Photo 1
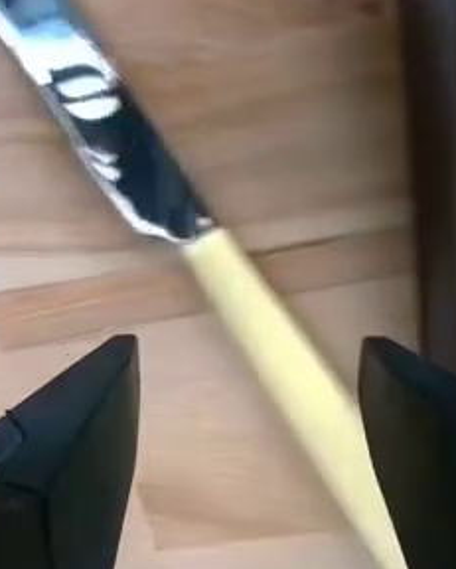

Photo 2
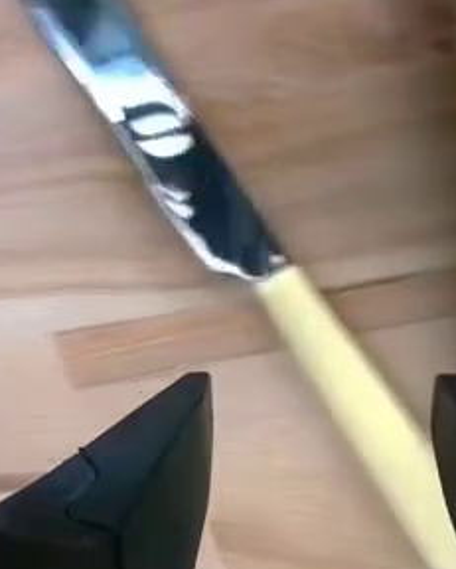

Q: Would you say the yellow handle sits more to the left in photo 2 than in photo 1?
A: No
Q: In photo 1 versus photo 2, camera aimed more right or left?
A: Right
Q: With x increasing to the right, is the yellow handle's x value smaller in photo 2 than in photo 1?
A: No
